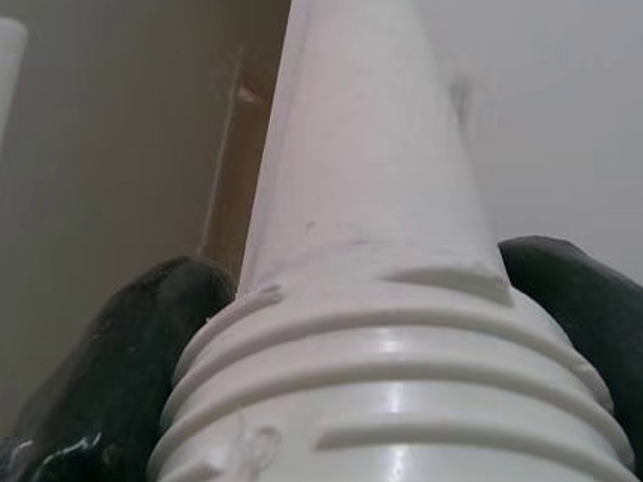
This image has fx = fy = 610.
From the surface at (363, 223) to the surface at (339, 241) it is 4 millimeters.
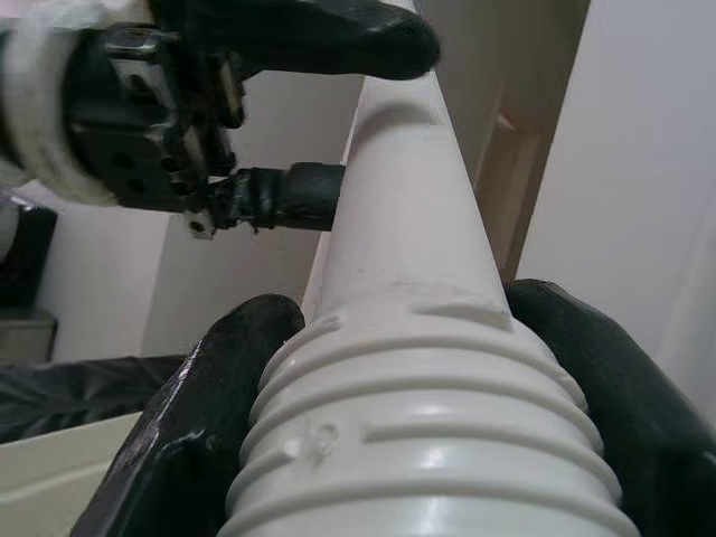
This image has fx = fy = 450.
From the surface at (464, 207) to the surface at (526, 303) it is 23 millimeters.
